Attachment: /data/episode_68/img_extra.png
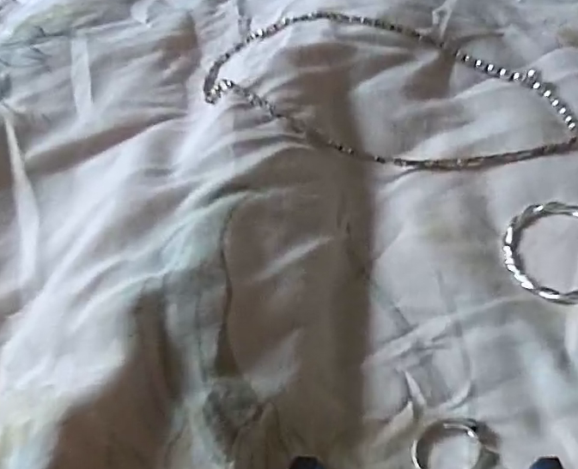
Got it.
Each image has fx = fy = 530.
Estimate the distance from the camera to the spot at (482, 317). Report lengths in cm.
It's 14.7 cm away.
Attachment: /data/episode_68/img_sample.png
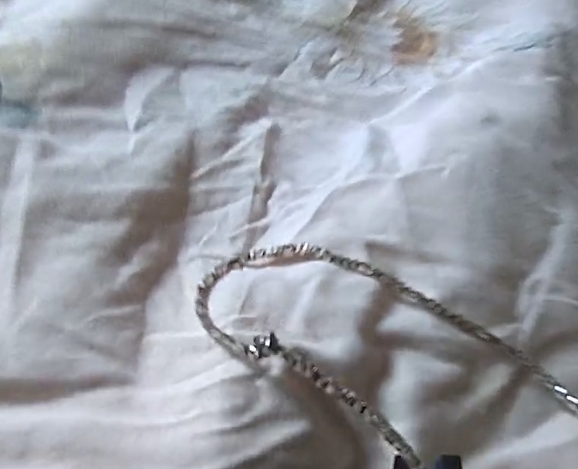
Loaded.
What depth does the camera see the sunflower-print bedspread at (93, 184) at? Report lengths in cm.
It's about 16.8 cm away.
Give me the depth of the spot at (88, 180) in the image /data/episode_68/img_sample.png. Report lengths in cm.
16.8 cm, roughly.
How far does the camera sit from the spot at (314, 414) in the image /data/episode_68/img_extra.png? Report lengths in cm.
It's roughly 12.8 cm from the lens.
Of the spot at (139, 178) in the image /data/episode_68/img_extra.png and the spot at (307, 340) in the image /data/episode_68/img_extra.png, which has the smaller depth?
The spot at (307, 340) in the image /data/episode_68/img_extra.png is closer.
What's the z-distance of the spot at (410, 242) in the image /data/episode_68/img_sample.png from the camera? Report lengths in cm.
The spot at (410, 242) in the image /data/episode_68/img_sample.png sits about 15.4 cm away.
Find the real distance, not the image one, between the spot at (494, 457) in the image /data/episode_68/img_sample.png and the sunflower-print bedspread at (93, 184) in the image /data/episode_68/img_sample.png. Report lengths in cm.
Somewhere around 15.2 cm.
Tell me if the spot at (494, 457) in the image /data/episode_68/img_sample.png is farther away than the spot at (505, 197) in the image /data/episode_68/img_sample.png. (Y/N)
N
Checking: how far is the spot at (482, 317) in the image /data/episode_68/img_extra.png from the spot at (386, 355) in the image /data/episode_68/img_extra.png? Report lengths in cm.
The distance is about 3.1 cm.
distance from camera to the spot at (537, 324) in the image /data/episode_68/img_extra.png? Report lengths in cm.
Depth: 14.3 cm.
